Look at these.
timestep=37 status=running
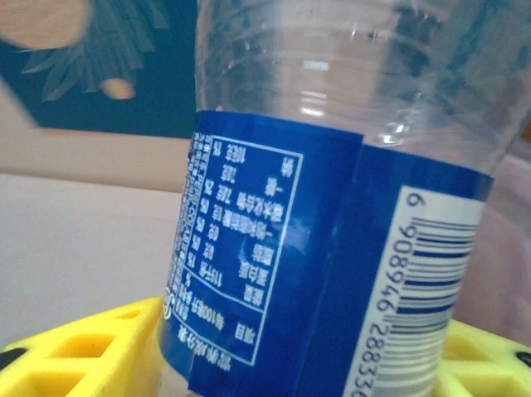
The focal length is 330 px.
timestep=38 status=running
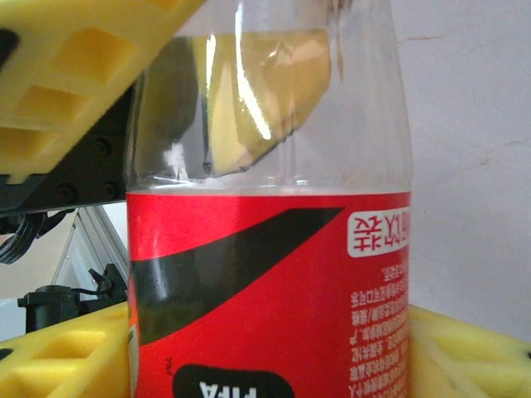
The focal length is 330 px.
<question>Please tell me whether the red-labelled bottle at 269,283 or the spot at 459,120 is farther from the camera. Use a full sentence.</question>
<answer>Between the spot at 459,120 and the red-labelled bottle at 269,283, the one that lies farther from the camera is the spot at 459,120.</answer>
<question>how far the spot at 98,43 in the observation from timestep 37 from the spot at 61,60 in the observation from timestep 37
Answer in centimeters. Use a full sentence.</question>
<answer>The distance from the spot at 98,43 in the observation from timestep 37 to the spot at 61,60 in the observation from timestep 37 is 7 centimeters.</answer>
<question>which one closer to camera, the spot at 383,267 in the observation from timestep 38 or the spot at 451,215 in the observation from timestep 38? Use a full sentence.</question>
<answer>Of the spot at 383,267 in the observation from timestep 38 and the spot at 451,215 in the observation from timestep 38, nearest the camera position is the spot at 383,267 in the observation from timestep 38.</answer>
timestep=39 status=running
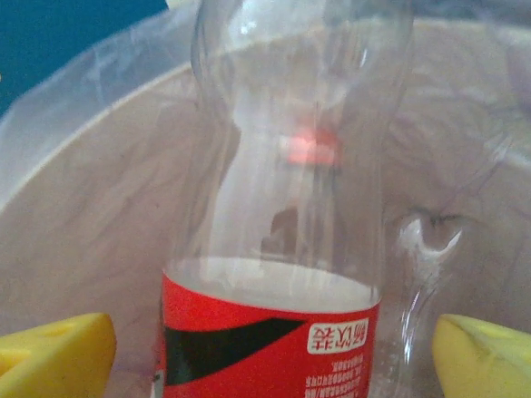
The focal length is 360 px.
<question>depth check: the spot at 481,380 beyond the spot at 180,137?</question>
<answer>No.</answer>
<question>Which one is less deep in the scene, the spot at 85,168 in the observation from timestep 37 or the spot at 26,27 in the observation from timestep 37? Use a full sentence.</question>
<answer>When the spot at 85,168 in the observation from timestep 37 and the spot at 26,27 in the observation from timestep 37 are compared by distance to the camera, the closer is the spot at 26,27 in the observation from timestep 37.</answer>
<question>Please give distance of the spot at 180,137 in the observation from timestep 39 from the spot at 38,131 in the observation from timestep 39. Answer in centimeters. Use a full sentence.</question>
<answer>distance from the spot at 180,137 in the observation from timestep 39 to the spot at 38,131 in the observation from timestep 39 is roughly 6 centimeters</answer>
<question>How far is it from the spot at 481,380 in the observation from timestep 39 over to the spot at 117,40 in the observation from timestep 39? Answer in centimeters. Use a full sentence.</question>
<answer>Going straight from the spot at 481,380 in the observation from timestep 39 to the spot at 117,40 in the observation from timestep 39 covers 16 centimeters.</answer>
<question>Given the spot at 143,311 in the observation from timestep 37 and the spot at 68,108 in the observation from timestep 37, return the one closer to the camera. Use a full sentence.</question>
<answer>Between the spot at 143,311 in the observation from timestep 37 and the spot at 68,108 in the observation from timestep 37, the one more in the foreground is the spot at 143,311 in the observation from timestep 37.</answer>
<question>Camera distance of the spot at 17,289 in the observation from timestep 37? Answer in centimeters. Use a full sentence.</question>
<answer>The camera is separated from the spot at 17,289 in the observation from timestep 37 by 51 centimeters.</answer>
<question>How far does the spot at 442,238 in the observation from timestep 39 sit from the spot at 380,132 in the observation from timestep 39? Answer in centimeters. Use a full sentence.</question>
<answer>The direct distance between the spot at 380,132 in the observation from timestep 39 and the spot at 442,238 in the observation from timestep 39 works out to 8 centimeters.</answer>
